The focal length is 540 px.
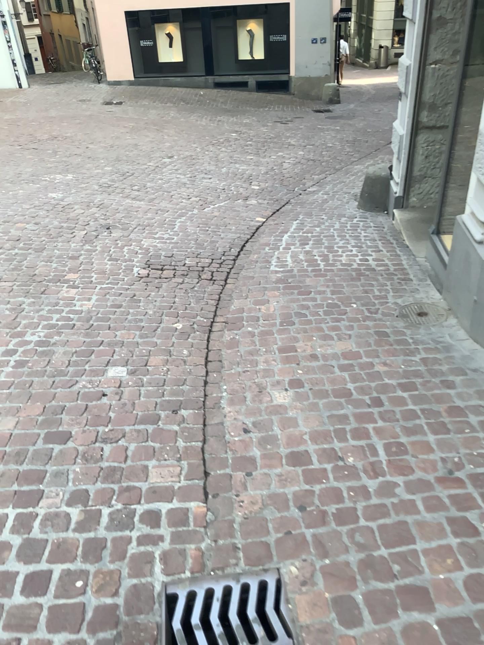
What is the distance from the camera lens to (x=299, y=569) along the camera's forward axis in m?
1.69

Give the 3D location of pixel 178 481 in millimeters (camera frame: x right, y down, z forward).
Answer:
(-236, 633, 2043)

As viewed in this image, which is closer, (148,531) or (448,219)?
(148,531)

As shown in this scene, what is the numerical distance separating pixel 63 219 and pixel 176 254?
1425mm

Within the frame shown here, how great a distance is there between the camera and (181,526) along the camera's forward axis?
1.86 meters

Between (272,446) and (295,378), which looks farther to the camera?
(295,378)

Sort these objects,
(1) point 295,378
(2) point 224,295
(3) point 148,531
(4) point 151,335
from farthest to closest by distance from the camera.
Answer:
(2) point 224,295
(4) point 151,335
(1) point 295,378
(3) point 148,531

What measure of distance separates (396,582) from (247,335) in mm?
1640

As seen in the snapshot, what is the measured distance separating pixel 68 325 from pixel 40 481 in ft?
4.26

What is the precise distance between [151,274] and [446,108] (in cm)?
231

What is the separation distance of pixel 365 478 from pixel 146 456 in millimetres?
863

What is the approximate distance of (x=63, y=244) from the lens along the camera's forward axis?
441 cm

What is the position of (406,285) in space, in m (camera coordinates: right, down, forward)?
(1.09, -0.20, 3.55)

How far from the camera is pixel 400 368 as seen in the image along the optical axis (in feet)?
8.59

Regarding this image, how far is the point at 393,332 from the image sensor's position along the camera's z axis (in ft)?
9.68

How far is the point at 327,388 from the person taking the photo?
252cm

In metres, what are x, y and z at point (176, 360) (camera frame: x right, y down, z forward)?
(-0.34, 0.24, 2.82)

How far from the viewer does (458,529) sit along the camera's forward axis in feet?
5.76

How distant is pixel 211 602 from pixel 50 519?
649 mm

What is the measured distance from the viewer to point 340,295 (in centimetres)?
345

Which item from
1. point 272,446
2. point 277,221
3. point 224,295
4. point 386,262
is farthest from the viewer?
point 277,221

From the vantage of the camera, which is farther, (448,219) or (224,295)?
(224,295)

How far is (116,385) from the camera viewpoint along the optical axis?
8.54 ft
